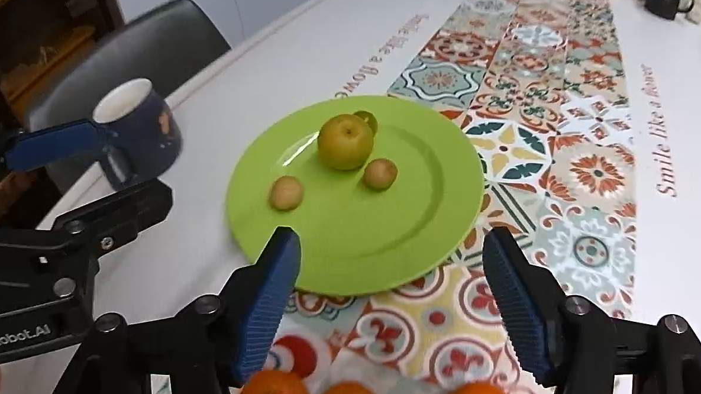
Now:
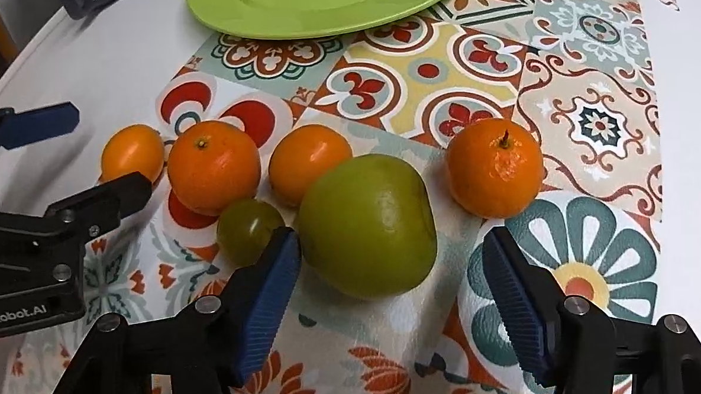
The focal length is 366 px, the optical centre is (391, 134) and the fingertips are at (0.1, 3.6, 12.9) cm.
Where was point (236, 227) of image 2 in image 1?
out of view
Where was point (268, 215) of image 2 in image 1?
out of view
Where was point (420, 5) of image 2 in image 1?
[433, 264]
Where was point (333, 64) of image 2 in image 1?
[362, 309]
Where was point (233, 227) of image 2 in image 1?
out of view
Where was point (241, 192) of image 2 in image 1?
out of view
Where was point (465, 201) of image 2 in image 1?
out of view
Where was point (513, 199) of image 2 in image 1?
out of view
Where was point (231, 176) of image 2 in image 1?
out of view
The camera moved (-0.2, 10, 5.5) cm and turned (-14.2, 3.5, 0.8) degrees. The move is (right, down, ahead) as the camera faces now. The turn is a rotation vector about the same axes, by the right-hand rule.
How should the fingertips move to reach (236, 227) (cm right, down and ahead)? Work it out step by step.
Match in image 1: out of view, so can't triangulate
Estimated depth ≈ 12.4 cm
Right of the camera ≈ -5.7 cm
Down from the camera ≈ 3.4 cm
From the fingertips = (right, down, depth) − fingertips = (-5.7, 3.4, 12.4) − (0.1, 3.6, 12.9) = (-5.8, -0.2, -0.5) cm
Between the fingers? no
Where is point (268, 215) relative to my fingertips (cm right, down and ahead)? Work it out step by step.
Match in image 1: out of view, so can't triangulate
Estimated depth ≈ 12.8 cm
Right of the camera ≈ -4.6 cm
Down from the camera ≈ 3.0 cm
From the fingertips = (right, down, depth) − fingertips = (-4.6, 3.0, 12.8) − (0.1, 3.6, 12.9) = (-4.7, -0.6, -0.1) cm
Between the fingers? maybe
